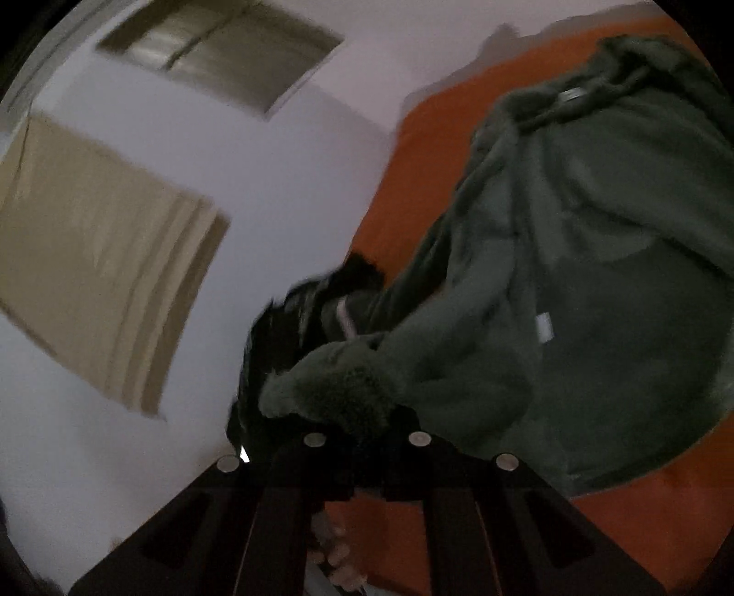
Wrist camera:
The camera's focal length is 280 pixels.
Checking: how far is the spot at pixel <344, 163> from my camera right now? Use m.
0.932 m.
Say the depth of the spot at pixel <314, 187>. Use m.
0.886 m.
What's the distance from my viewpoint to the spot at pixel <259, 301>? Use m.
0.823 m.
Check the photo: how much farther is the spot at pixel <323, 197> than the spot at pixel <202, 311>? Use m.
0.153 m.
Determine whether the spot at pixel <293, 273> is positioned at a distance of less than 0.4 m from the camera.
No.
